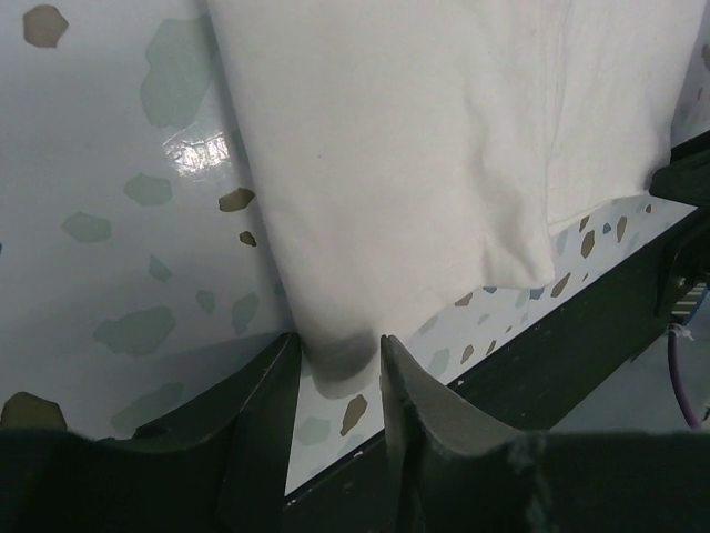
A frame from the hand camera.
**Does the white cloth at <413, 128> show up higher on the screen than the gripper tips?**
Yes.

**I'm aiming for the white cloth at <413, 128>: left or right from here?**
right

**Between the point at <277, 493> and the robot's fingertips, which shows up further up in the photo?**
In the photo, the robot's fingertips appear further up.

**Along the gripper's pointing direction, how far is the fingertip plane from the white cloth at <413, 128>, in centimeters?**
5.4 cm or so.

